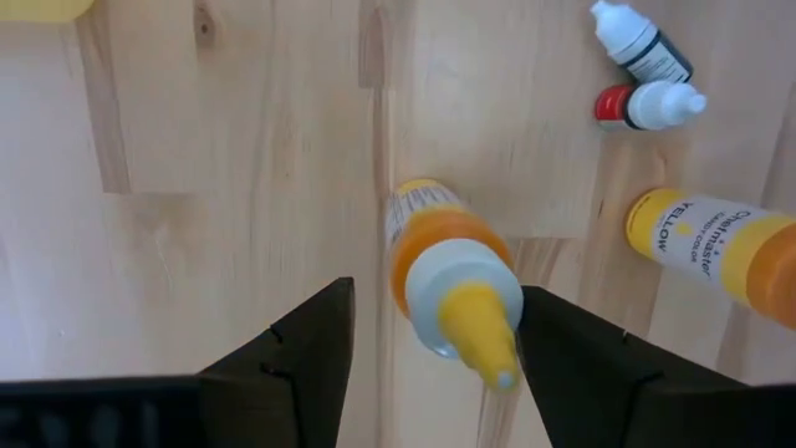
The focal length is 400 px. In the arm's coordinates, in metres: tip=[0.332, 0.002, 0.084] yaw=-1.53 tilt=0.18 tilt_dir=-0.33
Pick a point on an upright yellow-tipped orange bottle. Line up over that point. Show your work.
Upright yellow-tipped orange bottle: pixel (448, 280)
Where the gripper would land: (438, 298)
Offset right in the picture: about -0.001 m
Offset up in the picture: about 0.010 m
Picture right, in the arm's axes = (cos(yaw), sin(yaw)) = (cos(-1.53), sin(-1.53)) = (0.041, -0.999)
Picture up, in the arm's axes = (-sin(yaw), cos(yaw)) = (0.999, 0.041)
Move = offset right * picture right + offset up * picture up = -0.001 * (0.041, -0.999) + 0.010 * (0.999, 0.041) = (0.010, 0.001) m
Goal = tip + move = (0.332, 0.002) + (0.010, 0.001) = (0.342, 0.003) m
Distance to move = sqrt(0.010^2 + 0.001^2) = 0.010 m
Lined up before moving (within 0.02 m)? 0.010 < 0.02, so yes
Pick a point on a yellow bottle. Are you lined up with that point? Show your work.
Yellow bottle: pixel (715, 243)
Where the gripper would land: (438, 298)
Offset right in the picture: about 0.104 m
Offset up in the picture: about 0.007 m
Picture right, in the arm's axes = (cos(yaw), sin(yaw)) = (cos(-1.53), sin(-1.53)) = (0.041, -0.999)
Picture up, in the arm's axes = (-sin(yaw), cos(yaw)) = (0.999, 0.041)
Move = offset right * picture right + offset up * picture up = 0.104 * (0.041, -0.999) + 0.007 * (0.999, 0.041) = (0.011, -0.104) m
Goal = tip + move = (0.332, 0.002) + (0.011, -0.104) = (0.343, -0.102) m
Distance to move = sqrt(0.011^2 + (-0.104)^2) = 0.105 m
Lined up (within 0.02 m)? 0.105 >= 0.02, so no
